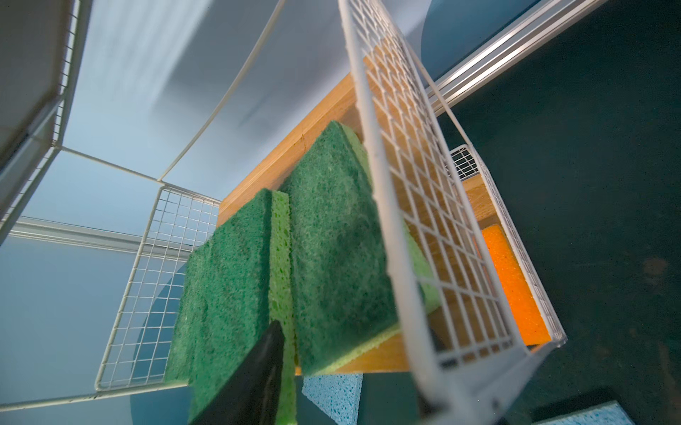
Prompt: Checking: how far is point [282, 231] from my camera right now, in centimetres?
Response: 14.6cm.

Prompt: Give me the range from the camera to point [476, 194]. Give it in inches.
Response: Somewhere near 13.2in.

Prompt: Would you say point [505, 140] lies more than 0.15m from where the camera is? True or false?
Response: True

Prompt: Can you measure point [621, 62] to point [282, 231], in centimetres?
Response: It comes to 41.9cm.

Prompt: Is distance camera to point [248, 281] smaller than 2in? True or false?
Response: False

